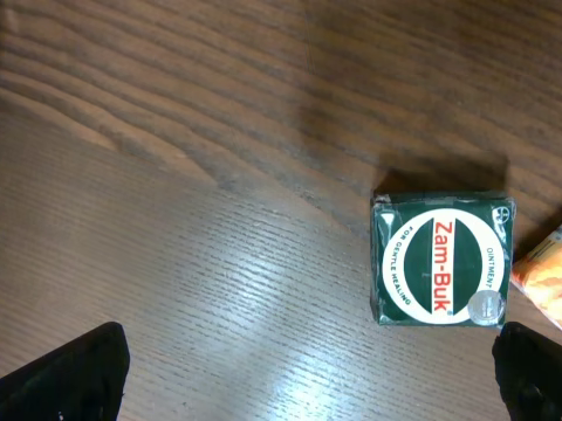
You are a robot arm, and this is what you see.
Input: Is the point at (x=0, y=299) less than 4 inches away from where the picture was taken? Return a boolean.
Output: false
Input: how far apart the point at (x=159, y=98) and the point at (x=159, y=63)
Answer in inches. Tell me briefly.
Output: Roughly 0.7 inches.
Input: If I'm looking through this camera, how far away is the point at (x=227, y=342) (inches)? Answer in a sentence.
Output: It's roughly 8.9 inches from the lens.
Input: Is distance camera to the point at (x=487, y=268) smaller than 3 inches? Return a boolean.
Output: false
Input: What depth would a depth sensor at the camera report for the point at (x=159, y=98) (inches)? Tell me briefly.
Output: Estimated at 8.1 inches.
